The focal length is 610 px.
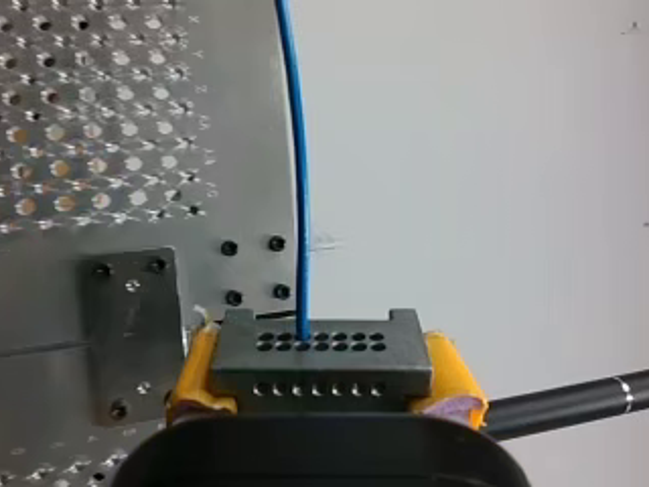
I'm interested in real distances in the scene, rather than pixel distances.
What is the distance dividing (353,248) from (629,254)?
0.23 metres

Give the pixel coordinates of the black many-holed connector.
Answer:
[317, 356]

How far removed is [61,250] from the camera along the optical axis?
0.34 m

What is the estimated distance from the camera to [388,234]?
0.43 metres

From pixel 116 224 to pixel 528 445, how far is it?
1.102 ft

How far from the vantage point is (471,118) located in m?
0.44

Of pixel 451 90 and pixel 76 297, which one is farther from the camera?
pixel 451 90

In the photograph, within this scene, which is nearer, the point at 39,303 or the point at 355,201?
the point at 39,303

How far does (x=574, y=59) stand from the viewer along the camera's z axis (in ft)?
1.51

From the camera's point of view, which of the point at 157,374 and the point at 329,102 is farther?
the point at 329,102

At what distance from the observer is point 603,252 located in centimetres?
47.8

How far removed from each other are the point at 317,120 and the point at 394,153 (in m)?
0.06

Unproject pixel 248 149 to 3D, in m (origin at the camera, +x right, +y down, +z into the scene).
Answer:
(-0.046, -0.057, 0.371)

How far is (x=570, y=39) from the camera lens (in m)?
0.46

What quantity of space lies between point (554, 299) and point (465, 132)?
0.479 feet

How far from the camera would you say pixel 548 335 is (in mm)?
471

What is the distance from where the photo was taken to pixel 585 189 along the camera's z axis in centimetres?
47.1

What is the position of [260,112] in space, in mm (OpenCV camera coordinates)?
(-39, -80, 373)
